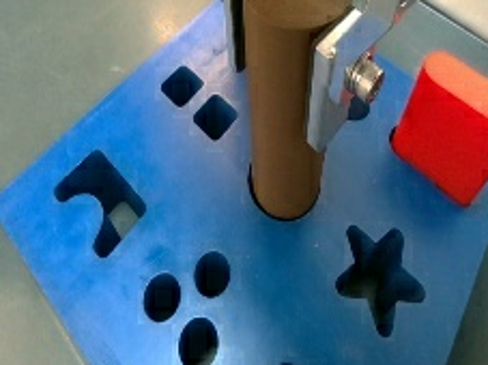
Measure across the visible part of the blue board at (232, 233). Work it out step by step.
Actual size: about 24.7 cm
Opposite edges: (34, 165), (461, 312)
Apparent size = sqrt((461 - 34)^2 + (312 - 165)^2) = 452 px
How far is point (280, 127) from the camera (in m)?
0.14
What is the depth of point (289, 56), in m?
0.12
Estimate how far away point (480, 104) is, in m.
0.16
